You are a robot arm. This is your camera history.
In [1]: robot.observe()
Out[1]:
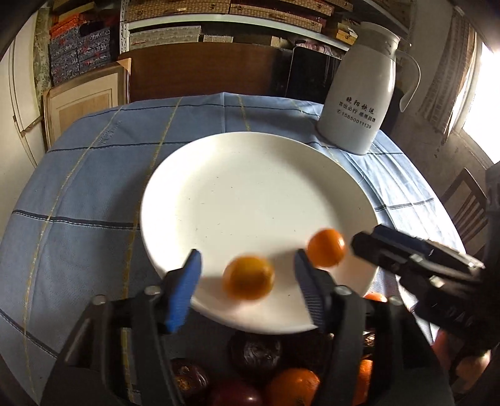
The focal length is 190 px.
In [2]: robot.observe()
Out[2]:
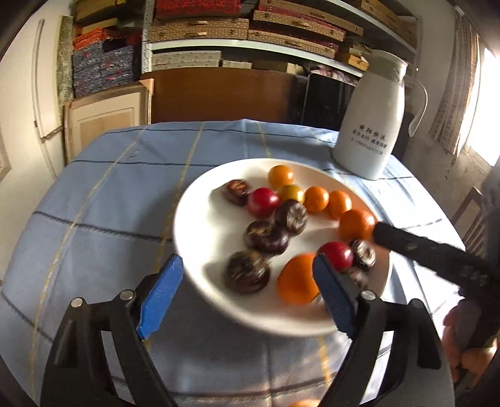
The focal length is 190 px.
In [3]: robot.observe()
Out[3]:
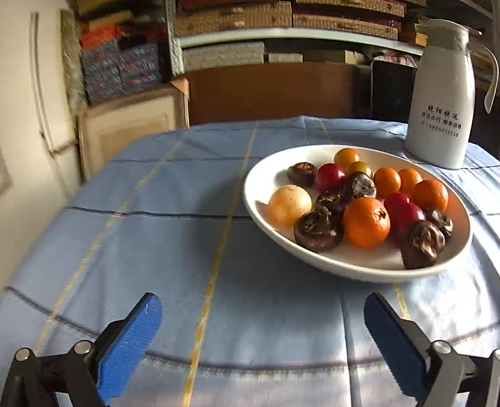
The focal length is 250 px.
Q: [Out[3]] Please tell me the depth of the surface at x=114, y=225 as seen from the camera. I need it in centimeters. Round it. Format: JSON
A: {"value_cm": 28}
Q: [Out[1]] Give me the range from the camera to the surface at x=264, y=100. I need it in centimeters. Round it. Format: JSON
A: {"value_cm": 48}
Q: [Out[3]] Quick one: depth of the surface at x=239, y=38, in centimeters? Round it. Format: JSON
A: {"value_cm": 99}
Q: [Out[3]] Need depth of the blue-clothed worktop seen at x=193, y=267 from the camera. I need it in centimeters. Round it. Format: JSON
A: {"value_cm": 22}
